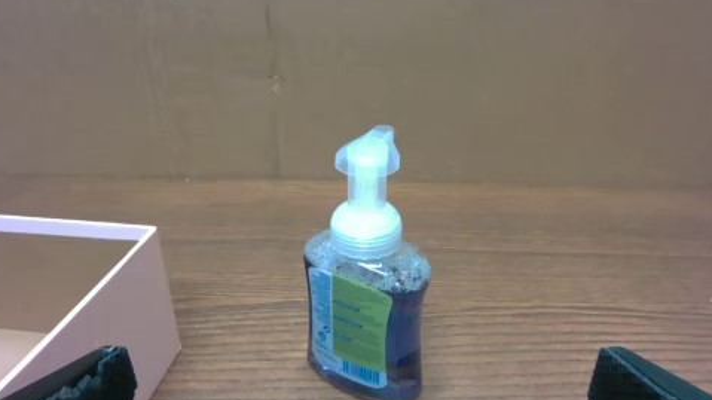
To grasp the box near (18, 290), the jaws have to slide left.
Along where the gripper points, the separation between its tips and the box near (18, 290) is 21.5 centimeters.
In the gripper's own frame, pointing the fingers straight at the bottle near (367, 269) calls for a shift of 0.6 centimeters to the right and 8.0 centimeters down.
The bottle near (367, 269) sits 18.1 centimeters from the gripper's fingertips.
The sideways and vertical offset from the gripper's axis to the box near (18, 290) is 24.7 centimeters to the left and 13.4 centimeters down.
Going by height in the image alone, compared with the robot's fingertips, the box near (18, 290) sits higher.
